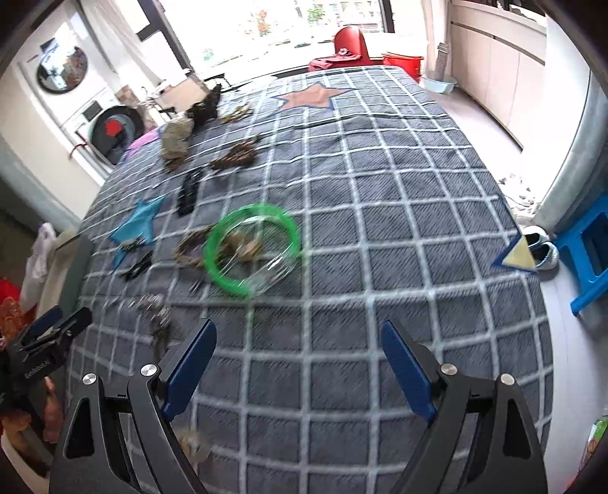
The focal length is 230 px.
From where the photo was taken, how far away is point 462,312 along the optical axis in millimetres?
126

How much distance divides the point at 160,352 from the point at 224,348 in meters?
0.068

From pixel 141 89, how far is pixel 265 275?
2226 mm

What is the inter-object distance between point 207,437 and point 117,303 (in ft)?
0.617

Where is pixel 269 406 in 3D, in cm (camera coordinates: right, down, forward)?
(-1.9, 9.6, 13.1)

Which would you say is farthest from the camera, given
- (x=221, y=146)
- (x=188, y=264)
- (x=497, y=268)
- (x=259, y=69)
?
(x=259, y=69)

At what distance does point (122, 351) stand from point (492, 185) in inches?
16.21

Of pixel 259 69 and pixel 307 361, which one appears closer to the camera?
pixel 307 361

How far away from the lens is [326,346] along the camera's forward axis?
0.143m

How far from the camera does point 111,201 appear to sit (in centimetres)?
35.5

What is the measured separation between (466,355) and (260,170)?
25.5 cm

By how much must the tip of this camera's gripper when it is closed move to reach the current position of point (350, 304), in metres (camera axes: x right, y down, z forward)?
(0.034, -0.007, 0.022)

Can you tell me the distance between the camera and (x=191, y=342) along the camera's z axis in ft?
0.284

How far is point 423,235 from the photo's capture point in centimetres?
16.0

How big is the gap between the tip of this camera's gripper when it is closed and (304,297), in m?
0.035

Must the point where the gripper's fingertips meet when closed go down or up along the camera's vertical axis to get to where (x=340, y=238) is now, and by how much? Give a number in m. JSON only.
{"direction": "up", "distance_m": 0.053}

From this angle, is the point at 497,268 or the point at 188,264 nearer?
the point at 497,268

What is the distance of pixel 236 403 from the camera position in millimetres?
136

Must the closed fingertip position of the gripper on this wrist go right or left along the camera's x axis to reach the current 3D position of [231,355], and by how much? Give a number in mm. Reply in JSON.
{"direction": "left", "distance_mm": 49}

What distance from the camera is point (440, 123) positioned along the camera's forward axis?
8.72 inches

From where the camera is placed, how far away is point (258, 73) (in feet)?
5.128

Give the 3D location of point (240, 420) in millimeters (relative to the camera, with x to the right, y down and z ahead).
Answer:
(-39, 110, 129)

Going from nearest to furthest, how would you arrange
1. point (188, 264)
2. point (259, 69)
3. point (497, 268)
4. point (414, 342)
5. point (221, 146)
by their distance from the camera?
point (414, 342), point (497, 268), point (188, 264), point (221, 146), point (259, 69)

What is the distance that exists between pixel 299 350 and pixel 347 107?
1.029 feet

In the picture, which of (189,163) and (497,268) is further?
(189,163)

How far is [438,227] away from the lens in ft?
0.524

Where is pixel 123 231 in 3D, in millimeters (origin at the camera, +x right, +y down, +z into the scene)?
(-258, -41, 276)
